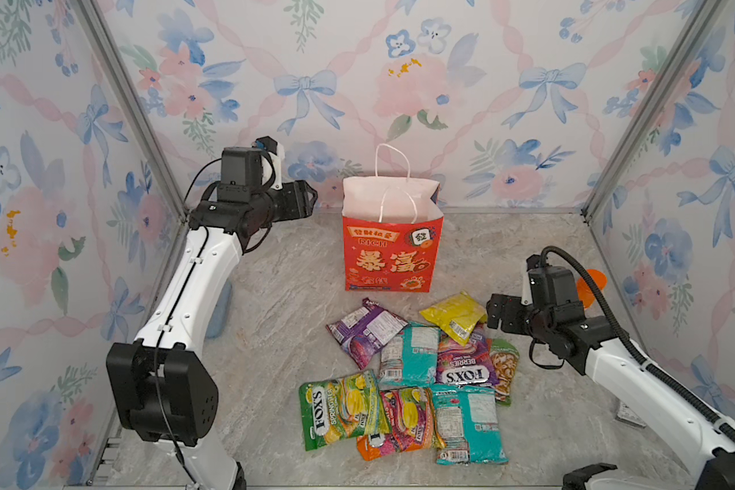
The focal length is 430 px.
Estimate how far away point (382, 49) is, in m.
0.923
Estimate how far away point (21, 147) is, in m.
0.667
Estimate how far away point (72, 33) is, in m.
0.813
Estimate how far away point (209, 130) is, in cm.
107.3
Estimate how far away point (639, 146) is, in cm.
105.7
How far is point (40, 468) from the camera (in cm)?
72.8
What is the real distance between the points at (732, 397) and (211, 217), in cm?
96.3
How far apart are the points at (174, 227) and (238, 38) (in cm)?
58.5
